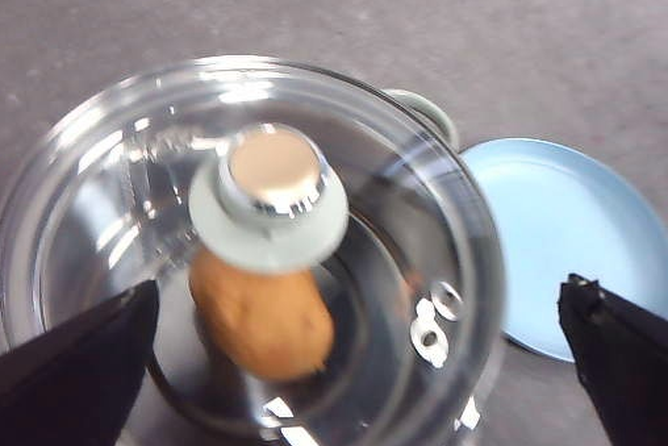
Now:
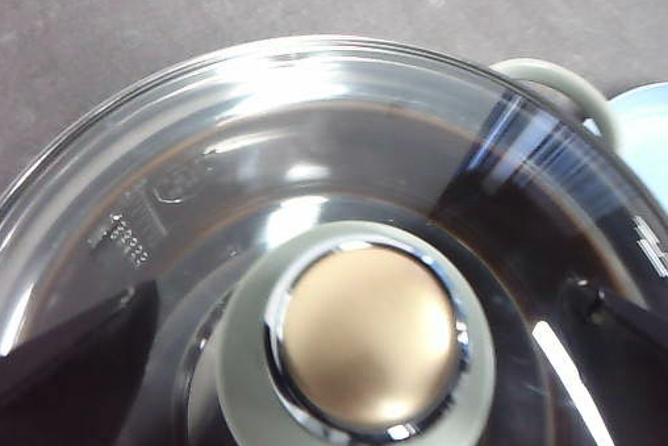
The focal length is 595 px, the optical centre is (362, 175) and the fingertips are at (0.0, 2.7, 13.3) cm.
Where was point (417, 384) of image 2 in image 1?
[297, 183]
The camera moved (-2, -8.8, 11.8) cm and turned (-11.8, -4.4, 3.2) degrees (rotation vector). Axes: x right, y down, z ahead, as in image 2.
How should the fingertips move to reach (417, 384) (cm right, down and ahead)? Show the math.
In image 1: (297, 183)
Lens distortion: small
Without the rotation = (297, 183) rotated by (11.8, 4.4, -3.2) degrees = (339, 62)
Shift in y = 62 − 384 = -322 px
Pixels from centre = 62 − 175 = -113 px
Depth = (focal length × move down − pixels from centre × move ahead) / shift = (595 × (-8.8) − (-113) × 11.8) / (-322) = (-5236 − (-1333.4)) / (-322) = -3902.6 / (-322) = 12.1 cm
Right of the camera = (x − centre x) × depth / focal length = (417 − 362) × 12.1 / 595 = 1.1 cm
Down from the camera = (y − centre y) × depth / focal length = (384 − 175) × 12.1 / 595 = 4.3 cm
From the fingertips = (right, down, depth) − fingertips = (1.1, 4.3, 12.1) − (0.0, 2.7, 13.3) = (1.1, 1.6, -1.2) cm
Is that point where the fingertips would close? maybe
